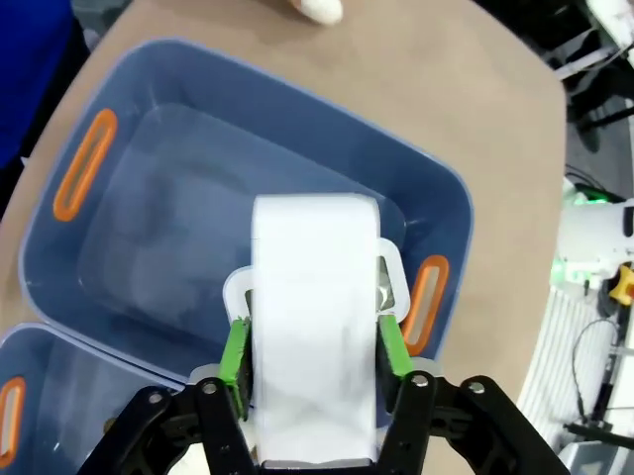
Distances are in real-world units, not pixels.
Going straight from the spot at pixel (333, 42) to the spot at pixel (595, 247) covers 58.5 centimetres.
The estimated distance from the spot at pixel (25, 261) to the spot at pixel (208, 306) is 14.5 centimetres.
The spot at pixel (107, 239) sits 25.1 centimetres from the camera.
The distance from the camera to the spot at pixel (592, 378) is 67.1 centimetres.
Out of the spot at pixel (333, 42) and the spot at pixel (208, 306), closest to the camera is the spot at pixel (208, 306).
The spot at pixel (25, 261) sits 16.3 centimetres from the camera.
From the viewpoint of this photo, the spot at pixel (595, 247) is 53.2 centimetres away.
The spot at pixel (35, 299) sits 16.4 centimetres from the camera.
